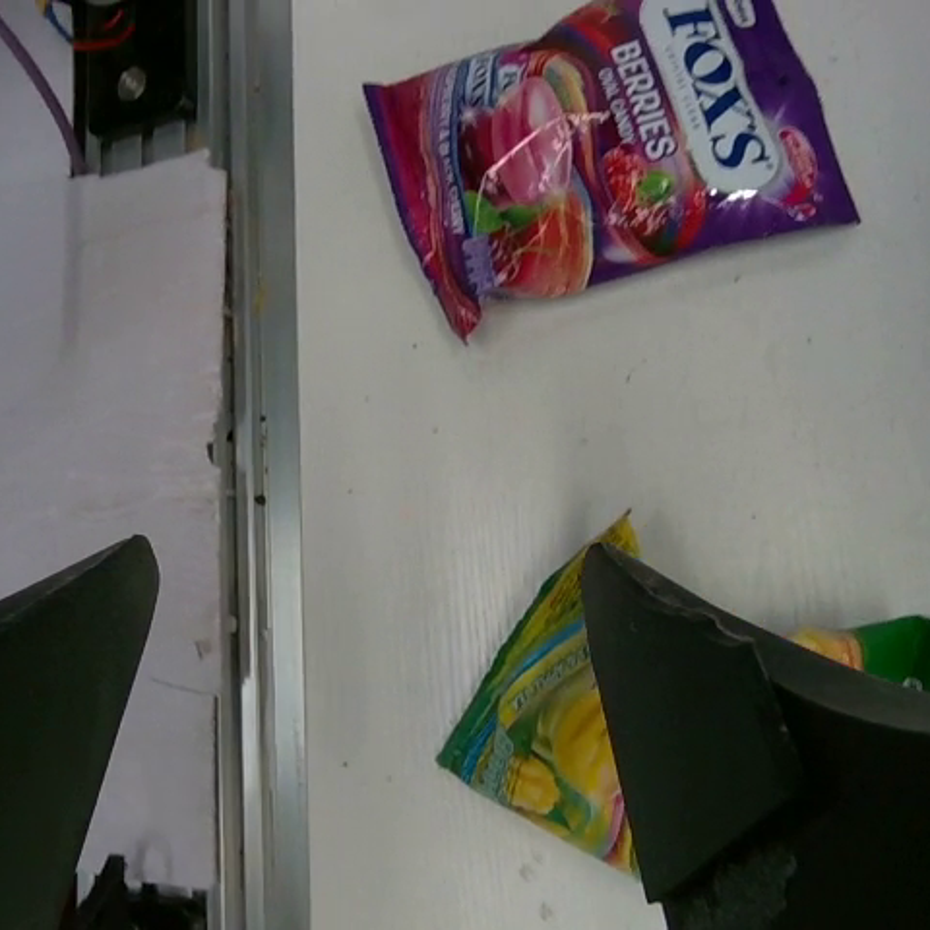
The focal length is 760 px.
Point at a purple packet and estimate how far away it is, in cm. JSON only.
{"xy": [634, 140], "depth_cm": 29.2}
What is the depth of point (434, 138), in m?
0.332
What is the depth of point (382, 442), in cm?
35.3
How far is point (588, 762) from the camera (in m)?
0.260
